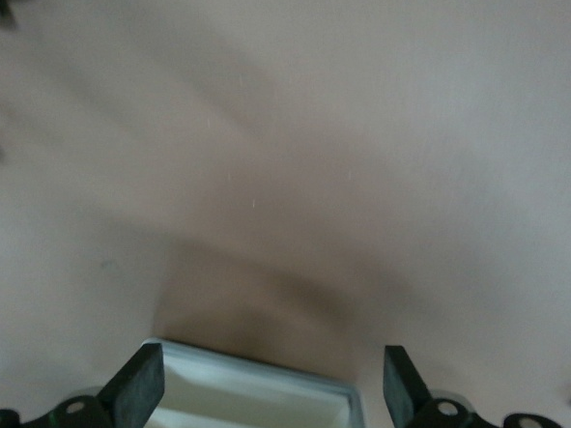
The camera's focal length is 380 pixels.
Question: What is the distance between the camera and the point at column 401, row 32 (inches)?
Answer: Approximately 11.4 in.

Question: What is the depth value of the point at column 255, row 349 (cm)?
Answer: Approximately 46.6 cm.

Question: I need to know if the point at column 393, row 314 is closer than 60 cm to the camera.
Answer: Yes.

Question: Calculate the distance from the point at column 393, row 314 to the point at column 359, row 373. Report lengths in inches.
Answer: Approximately 4.3 in.

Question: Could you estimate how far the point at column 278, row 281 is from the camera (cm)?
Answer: Approximately 41.2 cm.

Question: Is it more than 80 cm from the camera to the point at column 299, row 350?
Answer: No.

